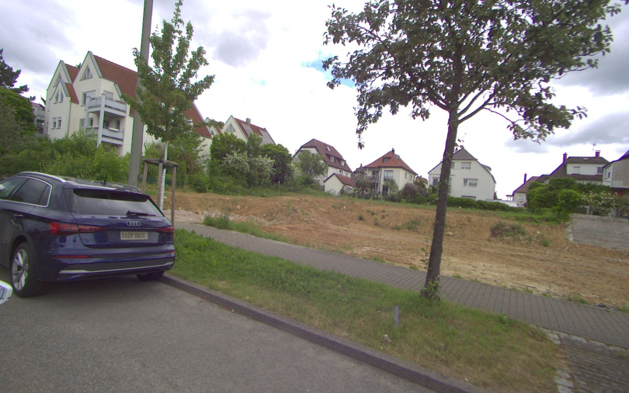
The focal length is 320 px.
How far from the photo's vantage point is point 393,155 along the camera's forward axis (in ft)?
214

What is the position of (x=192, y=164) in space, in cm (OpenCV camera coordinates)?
(-1189, -379, 3119)

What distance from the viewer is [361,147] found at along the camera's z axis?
5.93 metres

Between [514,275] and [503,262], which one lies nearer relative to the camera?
[514,275]

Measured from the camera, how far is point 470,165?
176 feet

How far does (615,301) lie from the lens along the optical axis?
7220 millimetres

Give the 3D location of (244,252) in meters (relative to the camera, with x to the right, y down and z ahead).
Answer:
(-1.55, 0.98, 7.05)

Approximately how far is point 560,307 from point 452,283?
1.77 metres

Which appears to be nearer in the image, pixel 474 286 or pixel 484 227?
pixel 474 286

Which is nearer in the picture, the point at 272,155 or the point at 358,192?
the point at 272,155

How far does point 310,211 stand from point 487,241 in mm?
10790

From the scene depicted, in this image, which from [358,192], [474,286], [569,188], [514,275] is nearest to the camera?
[474,286]

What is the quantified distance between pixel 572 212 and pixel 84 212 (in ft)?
105

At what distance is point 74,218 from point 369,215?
21.3 meters

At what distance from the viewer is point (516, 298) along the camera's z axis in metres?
5.95

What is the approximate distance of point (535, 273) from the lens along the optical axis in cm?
955

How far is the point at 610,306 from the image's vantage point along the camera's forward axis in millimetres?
6442

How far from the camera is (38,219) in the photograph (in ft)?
12.5

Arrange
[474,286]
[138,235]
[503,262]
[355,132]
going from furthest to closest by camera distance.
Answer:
[503,262] → [474,286] → [355,132] → [138,235]

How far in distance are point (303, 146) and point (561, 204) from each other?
51.6 m

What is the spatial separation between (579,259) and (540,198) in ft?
68.8

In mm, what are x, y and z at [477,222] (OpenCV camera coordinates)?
(10177, 1059, 20335)

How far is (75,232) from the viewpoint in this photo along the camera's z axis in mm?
3665
